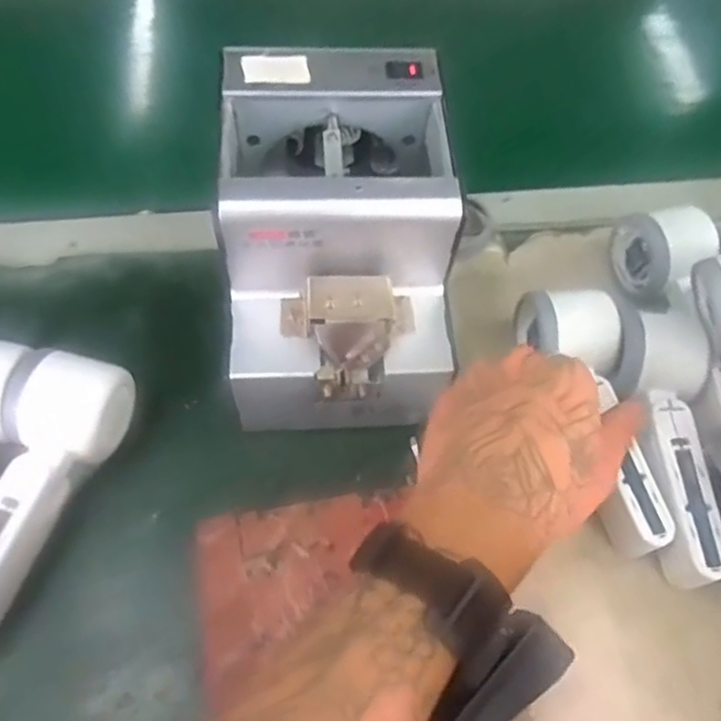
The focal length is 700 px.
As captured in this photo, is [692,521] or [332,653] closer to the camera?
[332,653]

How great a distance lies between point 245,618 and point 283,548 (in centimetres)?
3.9

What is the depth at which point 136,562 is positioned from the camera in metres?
0.384

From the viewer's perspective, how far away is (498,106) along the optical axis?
6.202 feet

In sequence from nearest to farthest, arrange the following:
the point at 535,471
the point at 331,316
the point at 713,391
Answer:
the point at 535,471
the point at 331,316
the point at 713,391

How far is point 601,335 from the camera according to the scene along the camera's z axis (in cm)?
43.1

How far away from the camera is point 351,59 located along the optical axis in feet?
1.283

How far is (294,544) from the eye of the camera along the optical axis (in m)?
0.362

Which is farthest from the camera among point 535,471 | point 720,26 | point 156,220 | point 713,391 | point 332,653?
point 720,26

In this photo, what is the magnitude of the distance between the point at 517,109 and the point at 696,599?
1714 millimetres

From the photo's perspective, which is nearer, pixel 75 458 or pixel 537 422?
pixel 537 422

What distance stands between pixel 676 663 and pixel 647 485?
9.7 cm

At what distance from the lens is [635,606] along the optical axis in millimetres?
390

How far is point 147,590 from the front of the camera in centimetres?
37.8

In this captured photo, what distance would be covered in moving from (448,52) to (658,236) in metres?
1.589

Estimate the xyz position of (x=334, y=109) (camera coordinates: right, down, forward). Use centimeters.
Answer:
(-1.5, -14.0, 38.8)

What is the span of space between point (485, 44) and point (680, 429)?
166.0 centimetres

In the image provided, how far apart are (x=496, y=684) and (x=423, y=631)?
57 millimetres

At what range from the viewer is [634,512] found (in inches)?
14.97

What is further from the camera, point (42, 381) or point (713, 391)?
point (713, 391)

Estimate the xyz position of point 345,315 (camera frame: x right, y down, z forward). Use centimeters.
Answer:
(-0.8, -2.4, 36.2)

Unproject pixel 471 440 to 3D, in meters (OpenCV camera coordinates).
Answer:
(0.051, 0.037, 0.319)

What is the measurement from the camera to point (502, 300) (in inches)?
19.44
